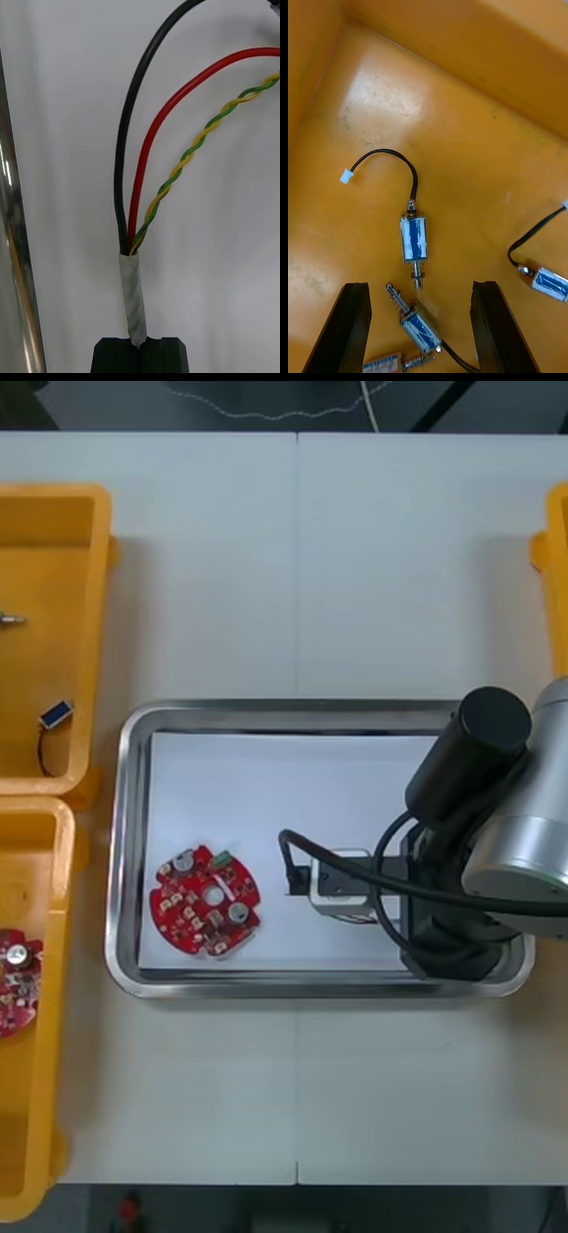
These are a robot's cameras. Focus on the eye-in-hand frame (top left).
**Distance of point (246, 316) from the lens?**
12.5 cm.

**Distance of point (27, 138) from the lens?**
11.4 cm.

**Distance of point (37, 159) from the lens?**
11.5 cm.

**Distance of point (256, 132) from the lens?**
10.6 cm.

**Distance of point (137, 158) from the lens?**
11.2 cm.

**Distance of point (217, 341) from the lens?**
12.9 cm.

